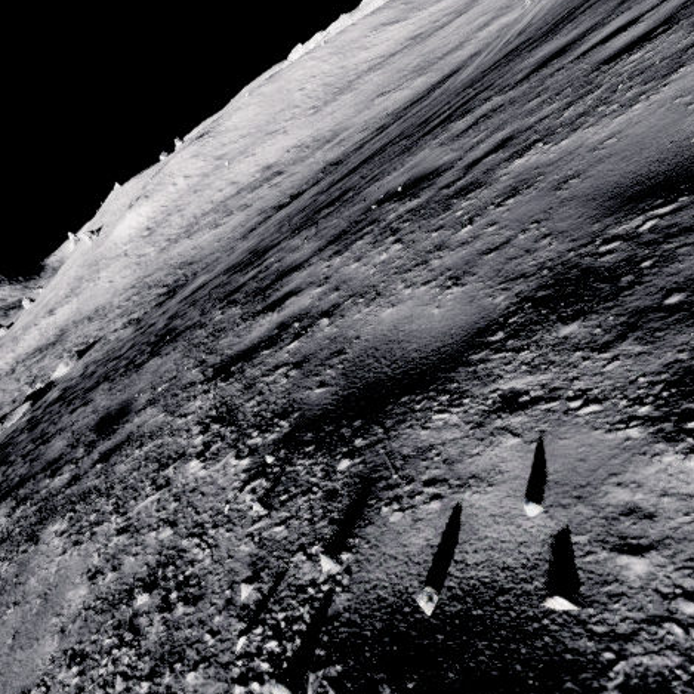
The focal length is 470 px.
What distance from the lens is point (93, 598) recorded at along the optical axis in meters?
2.03

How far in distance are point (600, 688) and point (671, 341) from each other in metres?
0.85

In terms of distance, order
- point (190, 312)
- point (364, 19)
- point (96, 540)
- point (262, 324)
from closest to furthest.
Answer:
point (96, 540)
point (262, 324)
point (190, 312)
point (364, 19)

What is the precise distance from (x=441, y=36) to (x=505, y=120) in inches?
2054

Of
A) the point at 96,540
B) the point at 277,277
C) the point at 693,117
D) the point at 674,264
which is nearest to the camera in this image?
the point at 674,264

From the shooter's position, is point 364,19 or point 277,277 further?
point 364,19

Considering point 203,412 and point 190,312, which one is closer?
point 203,412

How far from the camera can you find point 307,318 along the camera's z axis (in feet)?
11.7

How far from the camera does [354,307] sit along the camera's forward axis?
3.06 m

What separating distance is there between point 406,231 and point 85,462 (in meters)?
3.55

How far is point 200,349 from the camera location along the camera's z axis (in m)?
5.33

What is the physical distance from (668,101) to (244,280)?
254 inches

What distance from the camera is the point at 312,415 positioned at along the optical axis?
215 cm

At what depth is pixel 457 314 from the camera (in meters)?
2.05

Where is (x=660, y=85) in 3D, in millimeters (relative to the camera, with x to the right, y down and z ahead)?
(1786, -1469, 2780)

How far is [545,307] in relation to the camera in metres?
1.67

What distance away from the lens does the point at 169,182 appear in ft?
233

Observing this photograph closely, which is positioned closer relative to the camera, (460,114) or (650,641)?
(650,641)

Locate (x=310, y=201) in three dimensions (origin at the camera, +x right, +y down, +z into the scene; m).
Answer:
(-1.02, -4.05, 14.08)

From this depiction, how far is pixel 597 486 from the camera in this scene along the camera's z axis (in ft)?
3.17

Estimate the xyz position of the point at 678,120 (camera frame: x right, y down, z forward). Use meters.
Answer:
(1.53, -1.03, 2.24)

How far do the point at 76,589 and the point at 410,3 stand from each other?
8637 centimetres

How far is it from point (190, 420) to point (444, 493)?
2.50 meters
